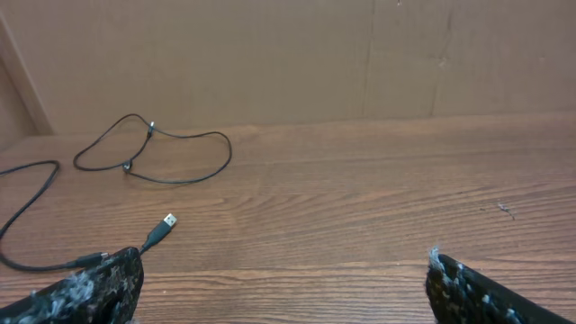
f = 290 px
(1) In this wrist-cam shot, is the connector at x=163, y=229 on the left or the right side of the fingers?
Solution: Left!
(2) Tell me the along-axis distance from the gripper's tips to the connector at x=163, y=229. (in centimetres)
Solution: Around 20.2 centimetres forward.
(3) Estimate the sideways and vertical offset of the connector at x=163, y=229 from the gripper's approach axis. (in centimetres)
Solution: Go 14.7 centimetres left and 14.9 centimetres down.
